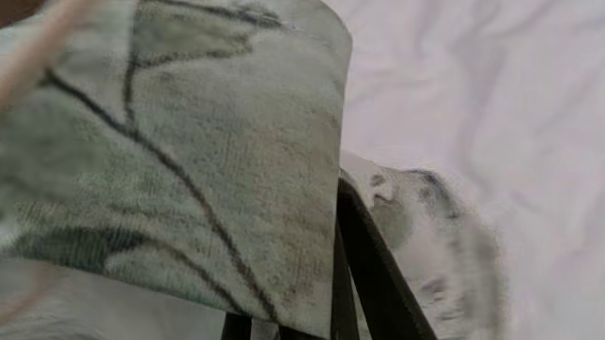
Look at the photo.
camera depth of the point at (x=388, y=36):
66 cm
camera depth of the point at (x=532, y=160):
54 cm
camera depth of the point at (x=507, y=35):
59 cm
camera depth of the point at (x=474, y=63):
60 cm
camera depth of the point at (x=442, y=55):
62 cm
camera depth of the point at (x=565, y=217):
51 cm
